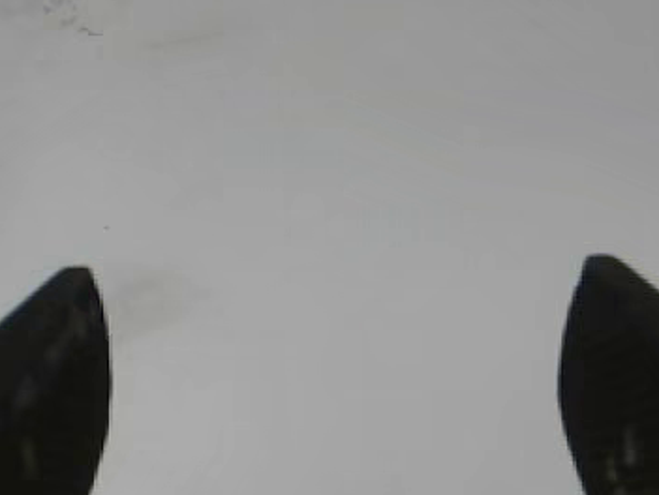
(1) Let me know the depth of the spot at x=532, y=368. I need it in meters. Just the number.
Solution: 0.357
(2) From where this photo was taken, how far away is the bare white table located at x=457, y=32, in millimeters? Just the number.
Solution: 447
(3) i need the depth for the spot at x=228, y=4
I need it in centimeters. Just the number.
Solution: 46.5
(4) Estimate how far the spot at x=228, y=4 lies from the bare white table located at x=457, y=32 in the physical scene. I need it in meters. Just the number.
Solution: 0.118
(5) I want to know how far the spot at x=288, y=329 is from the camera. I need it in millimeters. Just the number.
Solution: 371
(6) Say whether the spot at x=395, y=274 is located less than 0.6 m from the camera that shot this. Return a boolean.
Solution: true
